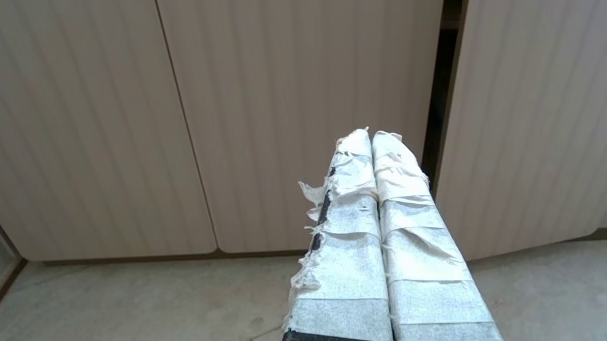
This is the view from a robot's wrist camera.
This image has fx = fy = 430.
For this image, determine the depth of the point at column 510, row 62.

69.1 centimeters

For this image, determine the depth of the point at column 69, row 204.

88.4 centimeters

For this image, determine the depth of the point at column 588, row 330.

80.5 centimeters

